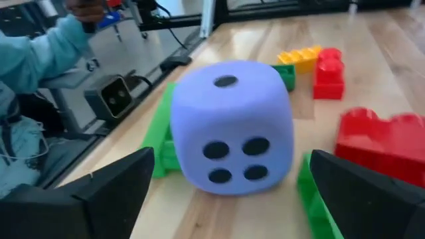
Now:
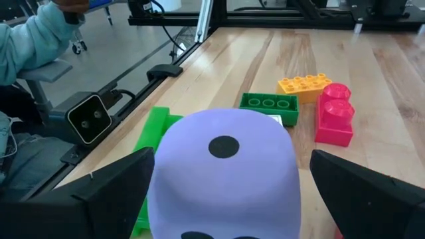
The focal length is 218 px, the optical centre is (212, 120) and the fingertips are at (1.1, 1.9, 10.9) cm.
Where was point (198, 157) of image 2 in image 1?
[206, 89]
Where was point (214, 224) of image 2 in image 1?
[226, 130]
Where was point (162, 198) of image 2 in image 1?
[183, 120]
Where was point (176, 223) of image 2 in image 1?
[196, 136]
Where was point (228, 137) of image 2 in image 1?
[228, 75]
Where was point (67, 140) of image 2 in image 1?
[99, 117]
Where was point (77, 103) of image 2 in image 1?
[105, 83]
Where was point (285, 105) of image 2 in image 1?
[284, 72]
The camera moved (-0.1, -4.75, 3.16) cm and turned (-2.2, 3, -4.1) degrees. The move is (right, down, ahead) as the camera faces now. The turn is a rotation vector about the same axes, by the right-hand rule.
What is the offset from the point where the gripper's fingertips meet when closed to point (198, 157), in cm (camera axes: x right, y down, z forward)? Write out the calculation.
Same point in image 1: (206, 89)
Lens distortion: small
Without the rotation = (206, 89) rotated by (2.2, -3, 4.1) degrees = (197, 80)
Shift in y = 80 - 157 = -77 px
Pixels from centre = 80 - 120 = -40 px
Depth = (focal length * move down - pixels from centre * move ahead) / shift = (218 * (-4.75) - (-40) * 3.16) / (-77) = (-1035.5 - (-126.4)) / (-77) = -909.1 / (-77) = 11.8 cm
Right of the camera = (x - centre x) * depth / focal length = (198 - 212) * 11.8 / 218 = -0.8 cm
Down from the camera = (y - centre y) * depth / focal length = (157 - 120) * 11.8 / 218 = 2.0 cm
Offset = (right, down, depth) - fingertips = (-0.8, 2.0, 11.8) - (1.1, 1.9, 10.9) = (-1.9, 0.1, 0.9) cm
Between the fingers? maybe
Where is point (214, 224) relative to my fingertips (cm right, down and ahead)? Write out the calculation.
Same point in image 1: (226, 130)
Lens distortion: small
Without the rotation = (226, 130) rotated by (2.2, -3, 4.1) degrees = (214, 122)
Shift in y = 122 - 224 = -102 px
Pixels from centre = 122 - 120 = 2 px
Depth = (focal length * move down - pixels from centre * move ahead) / shift = (218 * (-4.75) - 2 * 3.16) / (-102) = (-1035.5 - 6.32) / (-102) = -1041.82 / (-102) = 10.2 cm
Right of the camera = (x - centre x) * depth / focal length = (214 - 212) * 10.2 / 218 = 0.1 cm
Down from the camera = (y - centre y) * depth / focal length = (224 - 120) * 10.2 / 218 = 4.9 cm
Offset = (right, down, depth) - fingertips = (0.1, 4.9, 10.2) - (1.1, 1.9, 10.9) = (-1.0, 3.0, -0.7) cm
Between the fingers? no
